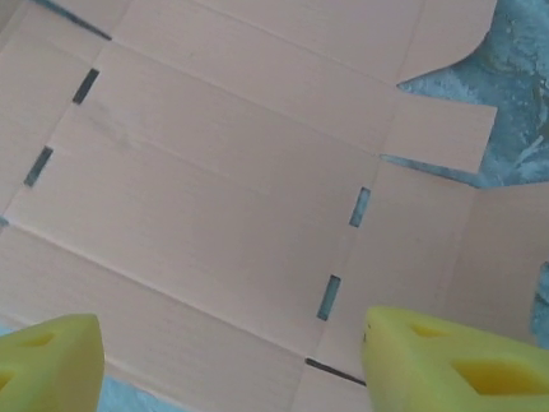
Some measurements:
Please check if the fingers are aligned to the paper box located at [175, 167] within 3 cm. nope
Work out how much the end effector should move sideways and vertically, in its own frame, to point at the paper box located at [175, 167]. left by 2.6 cm, then down by 4.7 cm
